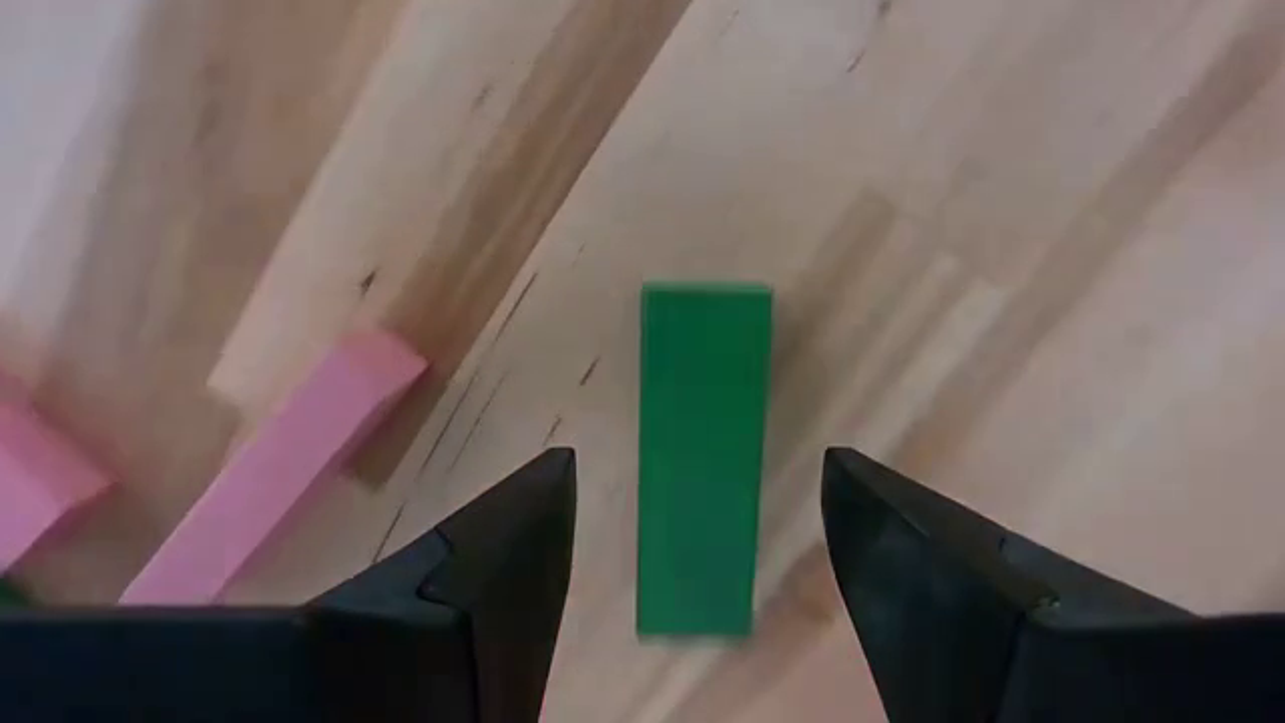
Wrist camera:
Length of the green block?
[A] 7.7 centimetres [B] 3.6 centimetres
A
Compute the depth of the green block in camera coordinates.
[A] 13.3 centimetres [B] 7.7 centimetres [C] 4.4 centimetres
A
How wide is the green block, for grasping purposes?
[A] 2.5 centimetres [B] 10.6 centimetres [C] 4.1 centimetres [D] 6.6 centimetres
A
